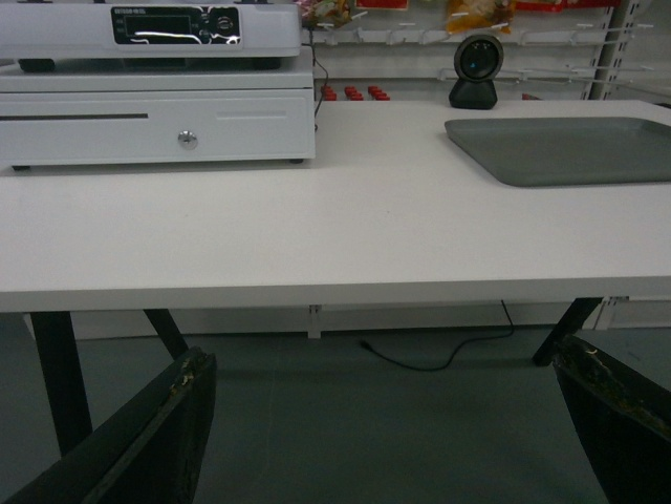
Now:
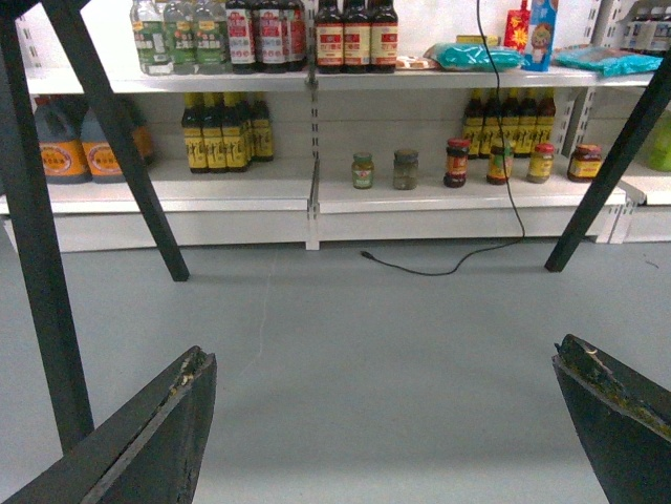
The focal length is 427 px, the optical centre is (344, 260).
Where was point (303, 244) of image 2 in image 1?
[305, 333]
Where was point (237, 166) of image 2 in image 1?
hidden
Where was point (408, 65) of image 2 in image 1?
hidden
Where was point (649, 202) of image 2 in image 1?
[631, 299]
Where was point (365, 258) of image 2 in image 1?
[364, 350]
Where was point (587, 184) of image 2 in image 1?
hidden
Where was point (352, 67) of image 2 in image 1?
hidden
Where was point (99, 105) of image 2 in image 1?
hidden
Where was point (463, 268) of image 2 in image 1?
[456, 361]
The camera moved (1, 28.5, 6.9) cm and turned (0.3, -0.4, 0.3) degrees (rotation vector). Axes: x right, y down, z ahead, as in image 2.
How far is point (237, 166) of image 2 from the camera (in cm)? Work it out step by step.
In image 1: hidden, so can't triangulate
Estimated depth ≈ 134.3 cm
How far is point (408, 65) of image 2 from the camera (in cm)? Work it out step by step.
In image 1: hidden, so can't triangulate
Estimated depth ≈ 116.1 cm
